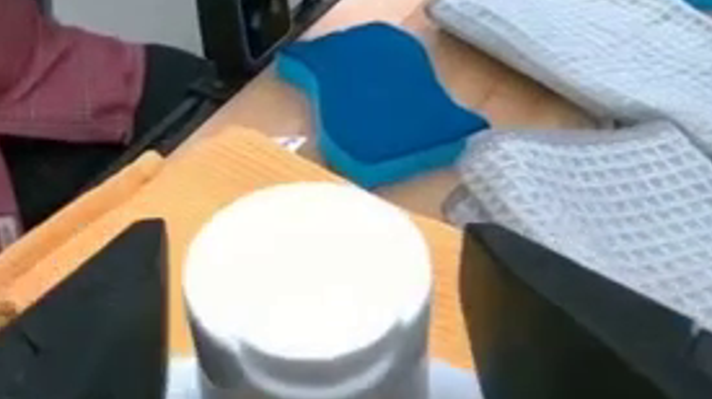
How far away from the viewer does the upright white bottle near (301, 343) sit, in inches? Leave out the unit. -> 3.5
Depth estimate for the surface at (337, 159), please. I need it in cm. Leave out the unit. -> 37.3
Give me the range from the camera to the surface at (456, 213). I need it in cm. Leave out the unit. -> 34.6
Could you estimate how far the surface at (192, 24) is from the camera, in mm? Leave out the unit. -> 2171
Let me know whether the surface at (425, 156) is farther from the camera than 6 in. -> yes
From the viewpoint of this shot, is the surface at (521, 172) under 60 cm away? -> yes
